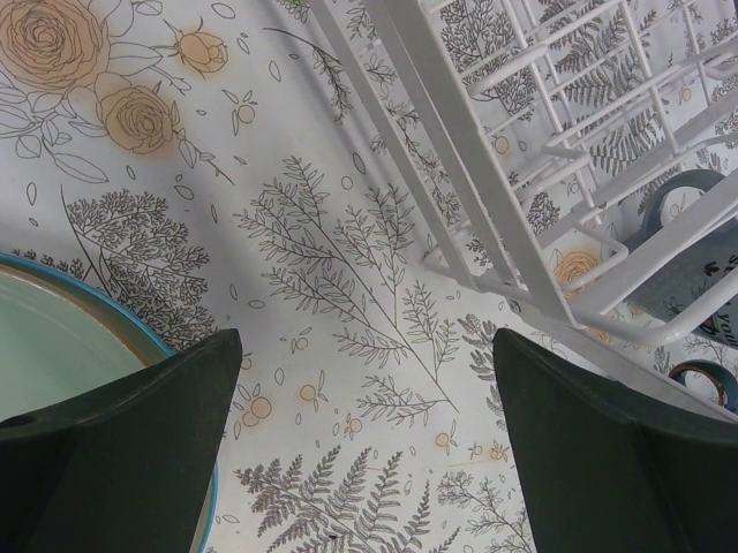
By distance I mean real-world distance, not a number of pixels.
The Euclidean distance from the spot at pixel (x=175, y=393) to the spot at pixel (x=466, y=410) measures 20.2 cm.
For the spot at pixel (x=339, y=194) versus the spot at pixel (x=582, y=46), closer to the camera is the spot at pixel (x=339, y=194).
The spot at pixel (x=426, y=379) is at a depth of 25.4 cm.
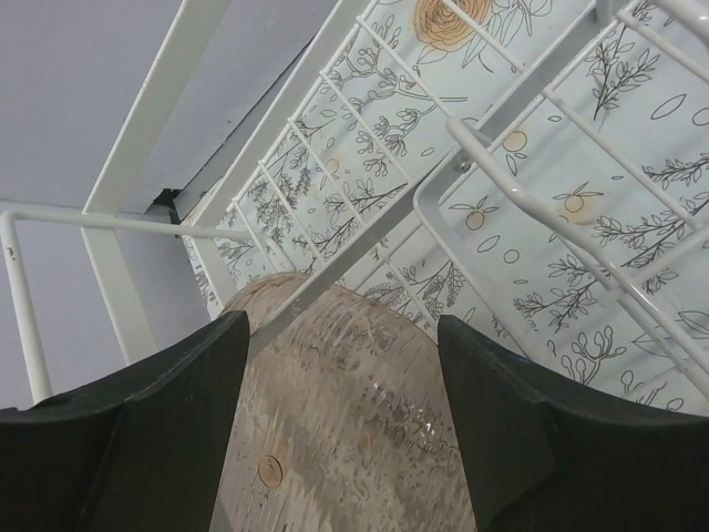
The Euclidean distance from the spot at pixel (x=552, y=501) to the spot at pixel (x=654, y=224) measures 12.7 cm.
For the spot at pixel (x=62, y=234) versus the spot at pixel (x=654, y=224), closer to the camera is the spot at pixel (x=654, y=224).
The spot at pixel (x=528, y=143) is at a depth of 18.0 cm.
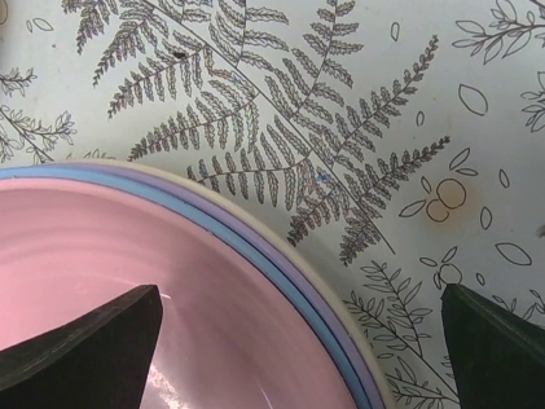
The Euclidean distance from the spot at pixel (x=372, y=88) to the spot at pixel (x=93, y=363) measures 10.5 cm.
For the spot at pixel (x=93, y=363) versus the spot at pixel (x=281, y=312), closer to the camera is the spot at pixel (x=93, y=363).
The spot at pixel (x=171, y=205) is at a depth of 13.4 cm.
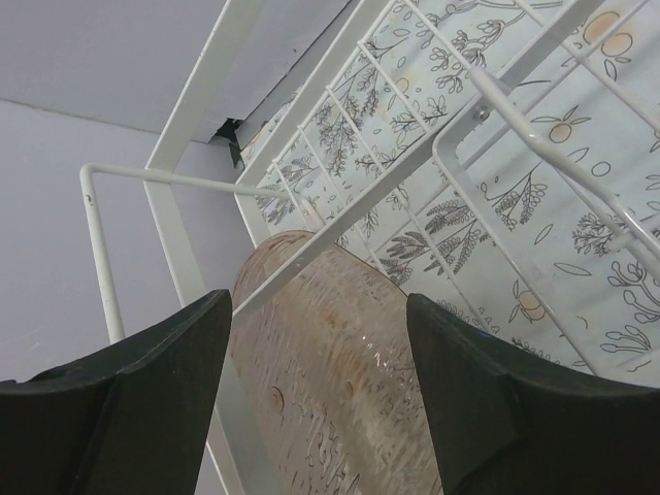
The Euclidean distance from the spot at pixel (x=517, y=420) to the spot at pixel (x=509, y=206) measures 13.9 cm.
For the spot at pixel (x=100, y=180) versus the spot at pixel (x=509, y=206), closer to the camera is the spot at pixel (x=509, y=206).
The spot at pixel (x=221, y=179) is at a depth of 36.6 cm.
